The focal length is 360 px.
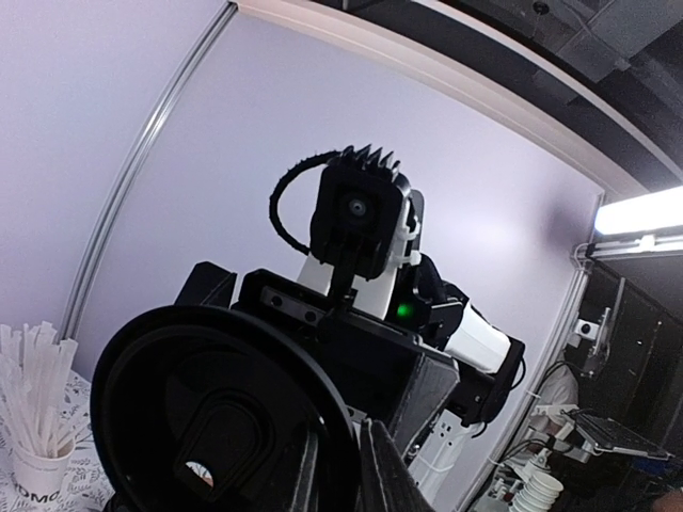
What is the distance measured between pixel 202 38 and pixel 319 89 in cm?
31.7

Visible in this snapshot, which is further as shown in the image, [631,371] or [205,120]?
[631,371]

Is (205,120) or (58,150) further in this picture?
(205,120)

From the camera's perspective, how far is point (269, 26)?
2.458 ft

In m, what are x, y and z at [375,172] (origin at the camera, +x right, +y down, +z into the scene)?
(0.014, -0.031, 0.139)

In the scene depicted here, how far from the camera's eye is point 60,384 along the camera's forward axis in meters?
0.340

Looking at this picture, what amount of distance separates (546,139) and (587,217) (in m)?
1.617

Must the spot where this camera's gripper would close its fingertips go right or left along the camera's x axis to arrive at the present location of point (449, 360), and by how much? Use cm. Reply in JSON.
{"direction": "right", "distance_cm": 5.2}

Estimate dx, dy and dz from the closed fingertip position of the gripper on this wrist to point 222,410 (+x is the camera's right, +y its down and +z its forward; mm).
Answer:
(-37, -2, 10)

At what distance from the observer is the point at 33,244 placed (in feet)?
1.642

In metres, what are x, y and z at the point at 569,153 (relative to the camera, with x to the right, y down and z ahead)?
(1.534, -0.650, 2.031)

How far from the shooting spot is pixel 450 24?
2.047 m

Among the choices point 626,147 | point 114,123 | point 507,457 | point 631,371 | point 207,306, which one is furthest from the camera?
point 631,371

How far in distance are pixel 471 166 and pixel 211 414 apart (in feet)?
2.474

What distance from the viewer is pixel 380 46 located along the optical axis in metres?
2.018

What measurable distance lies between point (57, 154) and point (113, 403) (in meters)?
0.599

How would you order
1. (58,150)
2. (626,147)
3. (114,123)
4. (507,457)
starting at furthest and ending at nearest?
(626,147), (507,457), (114,123), (58,150)

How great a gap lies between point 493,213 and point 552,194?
171mm

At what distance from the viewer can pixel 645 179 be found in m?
2.087

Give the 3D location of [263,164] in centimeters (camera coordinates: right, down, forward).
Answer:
(-15.7, -17.8, 73.1)

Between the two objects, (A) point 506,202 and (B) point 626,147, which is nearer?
(A) point 506,202

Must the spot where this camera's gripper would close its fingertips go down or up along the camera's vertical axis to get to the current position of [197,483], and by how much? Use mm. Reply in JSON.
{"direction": "down", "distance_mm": 33}

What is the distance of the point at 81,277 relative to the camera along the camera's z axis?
0.678 m

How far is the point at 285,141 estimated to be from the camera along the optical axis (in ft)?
2.410

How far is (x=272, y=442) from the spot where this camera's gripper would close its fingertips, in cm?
2.2

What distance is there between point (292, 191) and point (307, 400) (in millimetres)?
702

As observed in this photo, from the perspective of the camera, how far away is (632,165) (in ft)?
6.851
